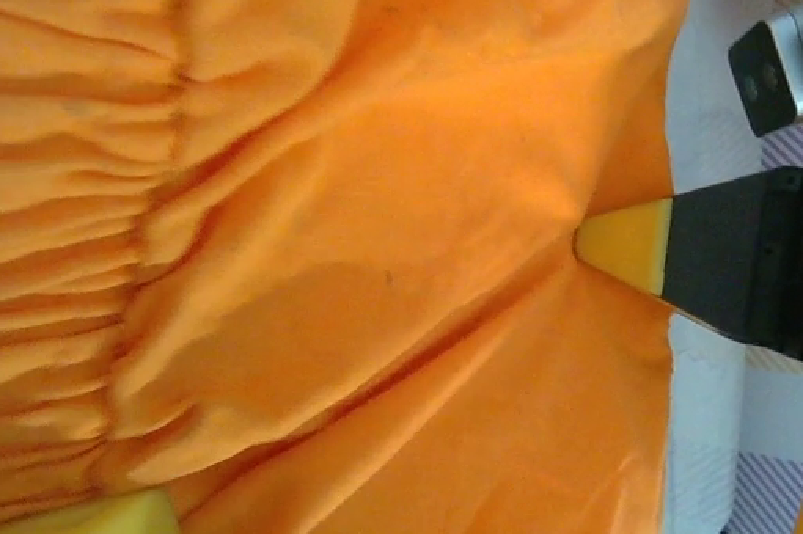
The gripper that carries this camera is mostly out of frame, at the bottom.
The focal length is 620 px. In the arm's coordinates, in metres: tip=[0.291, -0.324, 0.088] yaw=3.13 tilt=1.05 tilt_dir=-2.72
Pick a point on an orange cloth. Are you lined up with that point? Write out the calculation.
Orange cloth: at (294, 335)
Where the gripper would land, going straight down: (295, 471)
Offset right in the picture: about 0.002 m
Offset up in the picture: about 0.026 m
Picture right, in the arm's axes = (cos(yaw), sin(yaw)) = (cos(3.13), sin(3.13)) = (-1.000, 0.012)
Picture up, in the arm's axes = (-sin(yaw), cos(yaw)) = (-0.012, -1.000)
Move = offset right * picture right + offset up * picture up = 0.002 * (-1.000, 0.012) + 0.026 * (-0.012, -1.000) = (-0.002, -0.026) m
New position = tip + move = (0.291, -0.324) + (-0.002, -0.026) = (0.289, -0.350) m
Length of the move = sqrt((-0.002)^2 + (-0.026)^2) = 0.026 m
Lined up (within 0.02 m)? 0.026 >= 0.02, so no
